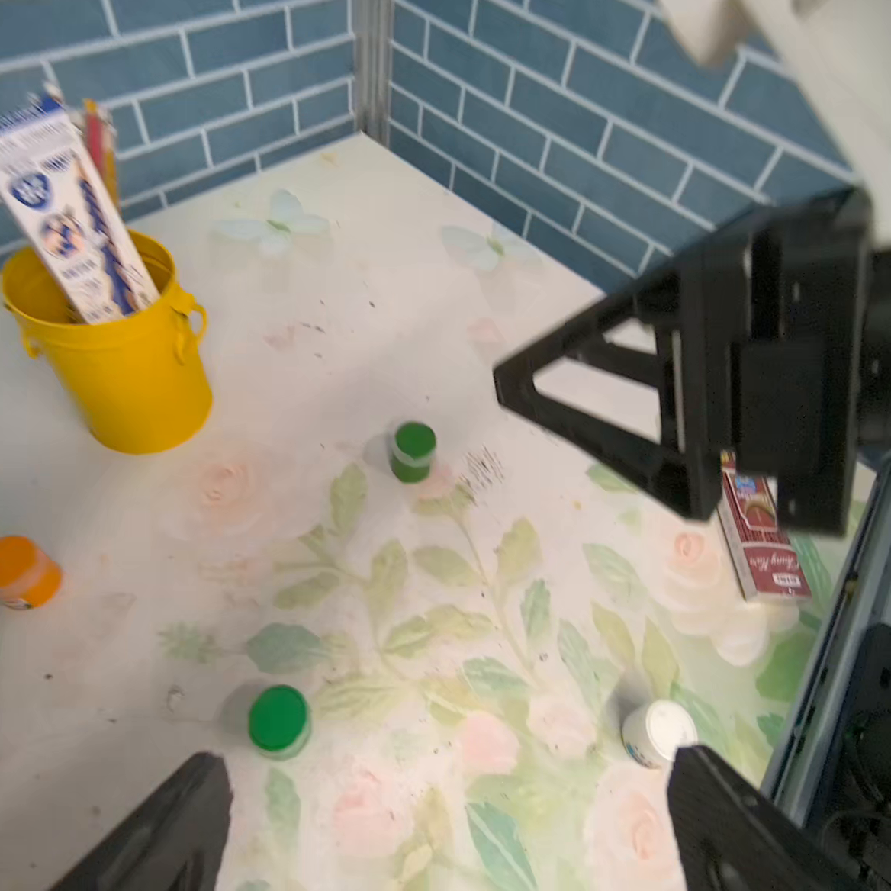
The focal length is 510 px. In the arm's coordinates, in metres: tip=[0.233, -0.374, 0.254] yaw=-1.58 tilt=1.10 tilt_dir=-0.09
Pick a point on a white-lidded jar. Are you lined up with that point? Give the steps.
White-lidded jar: pixel (657, 730)
Spot straight below the gripper: (378, 827)
Offset right in the picture ~ 0.165 m
Offset up in the picture ~ 0.046 m
Picture right, in the arm's axes = (cos(yaw), sin(yaw)) = (cos(-1.58), sin(-1.58)) = (-0.009, -1.000)
Picture up, in the arm's axes = (-sin(yaw), cos(yaw)) = (1.000, -0.009)
Move = offset right * picture right + offset up * picture up = 0.165 * (-0.009, -1.000) + 0.046 * (1.000, -0.009) = (0.045, -0.165) m
Target = tip + move = (0.233, -0.374) + (0.045, -0.165) = (0.278, -0.539) m
Distance to move = sqrt(0.045**2 + (-0.165)**2) = 0.171 m
Lined up (within 0.02 m)? 0.171 >= 0.02, so no
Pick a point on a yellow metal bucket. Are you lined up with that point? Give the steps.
Yellow metal bucket: pixel (128, 368)
Spot straight below the gripper: (378, 827)
Offset right in the picture ~ -0.180 m
Offset up in the picture ~ 0.222 m
Picture right, in the arm's axes = (cos(yaw), sin(yaw)) = (cos(-1.58), sin(-1.58)) = (-0.009, -1.000)
Picture up, in the arm's axes = (-sin(yaw), cos(yaw)) = (1.000, -0.009)
Move = offset right * picture right + offset up * picture up = -0.180 * (-0.009, -1.000) + 0.222 * (1.000, -0.009) = (0.224, 0.178) m
Target = tip + move = (0.233, -0.374) + (0.224, 0.178) = (0.457, -0.196) m
Distance to move = sqrt(0.224**2 + 0.178**2) = 0.286 m
Lined up (within 0.02 m)? 0.286 >= 0.02, so no
